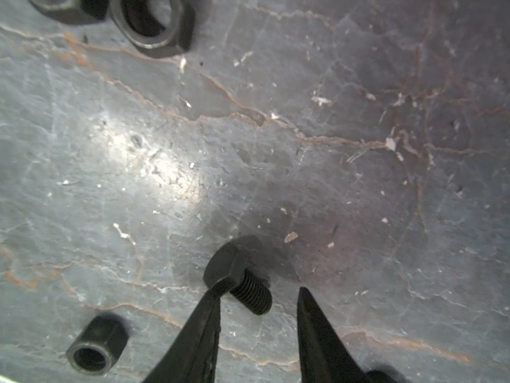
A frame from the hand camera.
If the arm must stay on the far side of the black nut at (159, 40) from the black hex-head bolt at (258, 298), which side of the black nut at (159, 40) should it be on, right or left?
left
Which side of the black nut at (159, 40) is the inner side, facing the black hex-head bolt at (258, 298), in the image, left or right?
right
